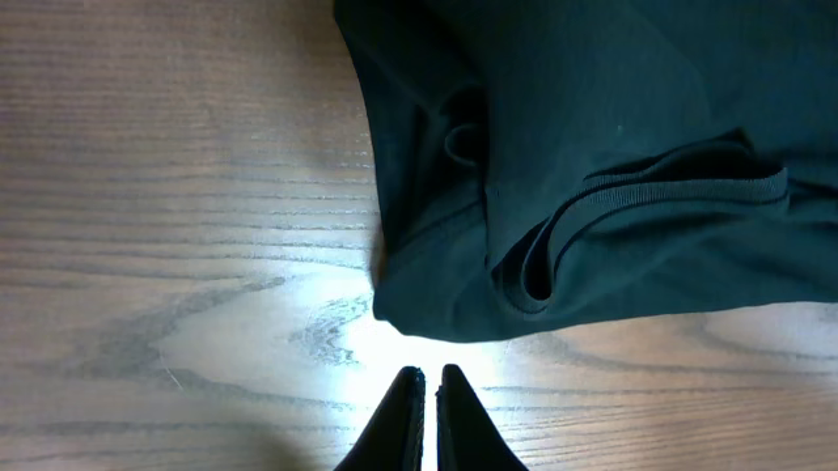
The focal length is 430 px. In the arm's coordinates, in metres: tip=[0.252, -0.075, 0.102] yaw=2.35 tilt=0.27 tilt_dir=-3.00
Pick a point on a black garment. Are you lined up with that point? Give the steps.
Black garment: pixel (606, 130)
Spot straight below the gripper: (386, 269)
Gap right in the picture ~ 0.085 m
Gap up in the picture ~ 0.057 m
Picture right, in the arm's axes = (cos(yaw), sin(yaw)) = (cos(2.35), sin(2.35)) = (-0.703, 0.711)
Picture up, in the arm's axes = (-sin(yaw), cos(yaw)) = (-0.711, -0.703)
Move = gap right * picture right + gap up * picture up = 0.085 * (-0.703, 0.711) + 0.057 * (-0.711, -0.703) = (-0.100, 0.020) m
New position = tip + move = (0.252, -0.075) + (-0.100, 0.020) = (0.152, -0.055) m
Length of the move = sqrt((-0.100)**2 + 0.020**2) = 0.102 m
Lined up (within 0.02 m)? 0.102 >= 0.02, so no
